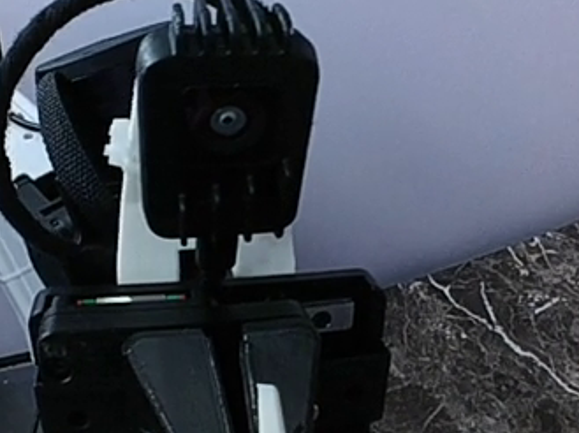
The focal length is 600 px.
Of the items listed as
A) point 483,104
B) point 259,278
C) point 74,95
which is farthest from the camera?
point 483,104

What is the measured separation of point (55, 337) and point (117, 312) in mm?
18

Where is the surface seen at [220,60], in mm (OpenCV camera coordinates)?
(-13, -30, 114)

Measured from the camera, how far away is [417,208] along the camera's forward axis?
2.546 ft

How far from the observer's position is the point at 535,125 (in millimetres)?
769

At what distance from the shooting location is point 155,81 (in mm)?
115

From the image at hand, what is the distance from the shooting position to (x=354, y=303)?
17.8 centimetres

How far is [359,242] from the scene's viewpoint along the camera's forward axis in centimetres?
77.6

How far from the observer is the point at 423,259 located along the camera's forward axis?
0.810 meters

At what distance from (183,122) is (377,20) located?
1.918 ft

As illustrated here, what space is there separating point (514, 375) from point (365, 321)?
0.474 meters

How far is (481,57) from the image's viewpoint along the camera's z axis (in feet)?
2.319

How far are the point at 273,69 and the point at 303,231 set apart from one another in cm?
63.4

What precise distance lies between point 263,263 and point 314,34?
0.494m

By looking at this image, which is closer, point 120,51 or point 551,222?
point 120,51

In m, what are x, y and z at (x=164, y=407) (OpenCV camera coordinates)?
(-0.028, 0.043, 0.129)

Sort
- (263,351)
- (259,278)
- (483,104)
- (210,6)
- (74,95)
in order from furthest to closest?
1. (483,104)
2. (74,95)
3. (259,278)
4. (263,351)
5. (210,6)

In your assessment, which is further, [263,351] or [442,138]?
[442,138]

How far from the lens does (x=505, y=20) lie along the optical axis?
69.3cm

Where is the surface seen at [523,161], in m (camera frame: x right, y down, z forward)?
(0.322, -0.072, 0.786)

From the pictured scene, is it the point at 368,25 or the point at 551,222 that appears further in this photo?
the point at 551,222

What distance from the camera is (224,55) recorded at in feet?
0.374

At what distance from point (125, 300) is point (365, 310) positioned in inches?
2.75
